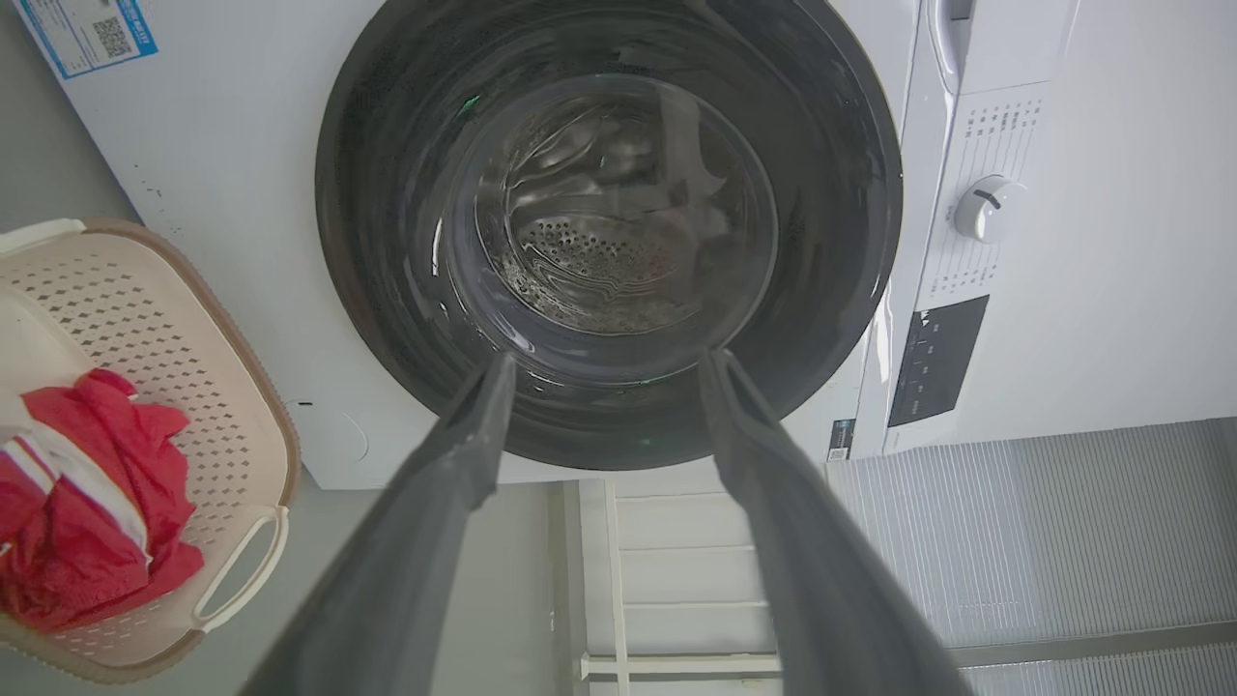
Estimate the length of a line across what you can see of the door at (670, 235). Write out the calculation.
Actual span ≈ 48.1 cm
Opposite edges: (320, 235), (885, 235)
Span in pixels = 885 - 320 = 565 px
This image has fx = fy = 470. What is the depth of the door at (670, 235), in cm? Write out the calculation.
Distance = focal length × actual span / span in pixels = 470 × 48.1 / 565 = 40.0 cm
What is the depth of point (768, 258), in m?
0.439
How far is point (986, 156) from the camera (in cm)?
38.7
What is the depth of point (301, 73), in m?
0.369
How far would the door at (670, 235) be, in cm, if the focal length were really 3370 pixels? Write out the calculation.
Distance = focal length × actual span / span in pixels = 3370 × 48.1 / 565 = 286.9 cm
